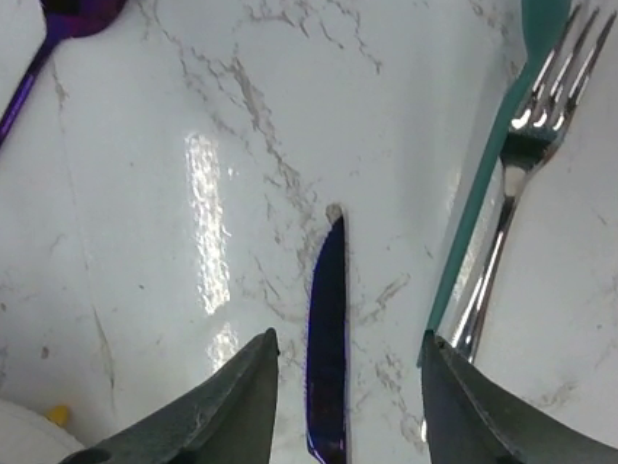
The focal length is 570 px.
**Question:** Work out how far the point at [496, 141] is from the camera's viewpoint.
**Answer:** 8.2 inches.

**Question:** What's the range from the camera to the point at [44, 261]?
**Answer:** 10.3 inches.

**Question:** How far does the camera sit from the point at [2, 15]?
**Answer:** 9.2 inches.

